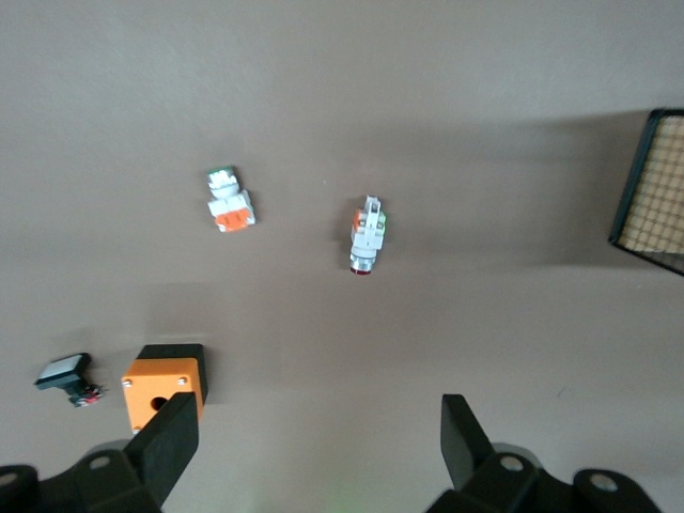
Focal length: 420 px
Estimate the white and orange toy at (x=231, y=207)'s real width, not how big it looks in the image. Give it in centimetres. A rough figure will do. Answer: About 4 centimetres.
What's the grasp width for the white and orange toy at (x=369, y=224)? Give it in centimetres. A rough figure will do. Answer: About 3 centimetres.
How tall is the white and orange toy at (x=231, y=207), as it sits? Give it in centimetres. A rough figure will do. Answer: About 3 centimetres.
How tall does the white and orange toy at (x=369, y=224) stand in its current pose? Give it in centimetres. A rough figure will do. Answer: About 4 centimetres.
